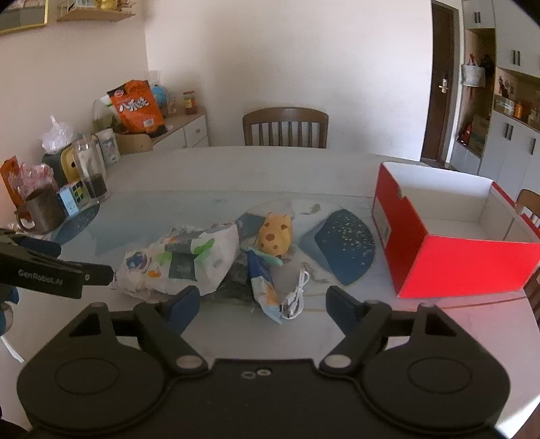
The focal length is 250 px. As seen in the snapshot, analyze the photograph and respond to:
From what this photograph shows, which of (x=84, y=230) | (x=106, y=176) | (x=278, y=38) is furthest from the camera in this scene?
(x=278, y=38)

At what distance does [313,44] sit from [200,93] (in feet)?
2.280

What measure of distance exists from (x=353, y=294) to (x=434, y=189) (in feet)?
0.923

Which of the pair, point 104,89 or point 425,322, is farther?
point 104,89

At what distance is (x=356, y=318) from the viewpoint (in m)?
0.097

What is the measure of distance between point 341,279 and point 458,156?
3.105m

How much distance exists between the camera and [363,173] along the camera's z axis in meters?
0.607

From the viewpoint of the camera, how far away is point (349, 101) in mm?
1190

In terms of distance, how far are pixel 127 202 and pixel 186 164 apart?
0.223 m

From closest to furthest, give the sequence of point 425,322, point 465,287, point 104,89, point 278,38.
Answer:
point 425,322 < point 465,287 < point 104,89 < point 278,38

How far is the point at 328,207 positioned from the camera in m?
0.487

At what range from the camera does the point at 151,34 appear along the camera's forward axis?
1.041 meters

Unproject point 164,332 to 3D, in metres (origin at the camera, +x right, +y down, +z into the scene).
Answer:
(-0.030, 0.031, 0.068)

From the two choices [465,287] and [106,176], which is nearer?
[465,287]

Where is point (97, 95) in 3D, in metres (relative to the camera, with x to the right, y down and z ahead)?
(-0.761, -0.620, 0.837)

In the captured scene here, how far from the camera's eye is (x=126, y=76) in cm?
101.3

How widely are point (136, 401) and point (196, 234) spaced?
0.896 ft

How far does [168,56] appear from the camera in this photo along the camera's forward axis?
1.133 meters

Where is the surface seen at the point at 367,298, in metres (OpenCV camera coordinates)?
(0.135, 0.089, 0.305)

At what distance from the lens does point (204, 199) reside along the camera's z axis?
0.531 m

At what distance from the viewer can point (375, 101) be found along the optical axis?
1158mm

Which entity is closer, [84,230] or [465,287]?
[465,287]

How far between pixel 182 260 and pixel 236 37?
4.281 ft
